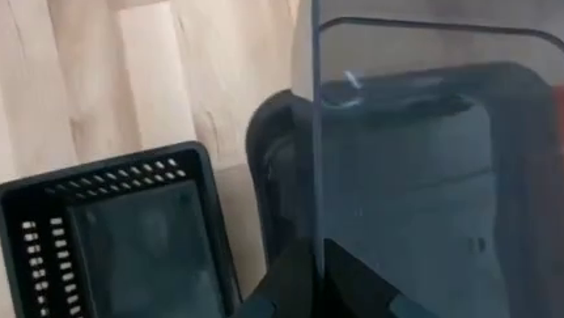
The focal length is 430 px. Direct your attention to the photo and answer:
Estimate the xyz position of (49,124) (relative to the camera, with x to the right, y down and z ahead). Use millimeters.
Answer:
(-179, -26, 325)

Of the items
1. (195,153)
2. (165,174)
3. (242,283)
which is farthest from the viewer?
(242,283)

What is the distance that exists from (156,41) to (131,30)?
21mm

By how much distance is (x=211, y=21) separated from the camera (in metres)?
0.341

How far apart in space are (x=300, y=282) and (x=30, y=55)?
0.336 metres

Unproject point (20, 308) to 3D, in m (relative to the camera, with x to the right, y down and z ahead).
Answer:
(-0.135, 0.077, 0.212)

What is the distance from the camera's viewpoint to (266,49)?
0.341 m

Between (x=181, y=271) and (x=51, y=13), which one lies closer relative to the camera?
(x=181, y=271)

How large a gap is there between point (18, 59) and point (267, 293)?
1.115ft

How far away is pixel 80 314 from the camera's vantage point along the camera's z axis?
0.270 meters

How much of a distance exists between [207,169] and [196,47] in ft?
0.496

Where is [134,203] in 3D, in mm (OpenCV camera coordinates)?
(-101, 31, 287)

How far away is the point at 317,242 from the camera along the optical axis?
0.098m

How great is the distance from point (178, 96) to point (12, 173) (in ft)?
0.458

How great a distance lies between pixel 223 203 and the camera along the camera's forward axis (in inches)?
12.86

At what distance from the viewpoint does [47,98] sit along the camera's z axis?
1.071ft

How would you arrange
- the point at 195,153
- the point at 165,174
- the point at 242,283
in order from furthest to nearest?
the point at 242,283
the point at 165,174
the point at 195,153

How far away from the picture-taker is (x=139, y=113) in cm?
33.0

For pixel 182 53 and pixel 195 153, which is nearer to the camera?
pixel 195 153

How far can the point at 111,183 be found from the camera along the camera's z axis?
24.8 cm

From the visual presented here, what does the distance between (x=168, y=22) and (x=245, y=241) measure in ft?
0.597

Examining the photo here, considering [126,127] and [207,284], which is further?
[126,127]

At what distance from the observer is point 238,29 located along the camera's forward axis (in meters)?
0.341
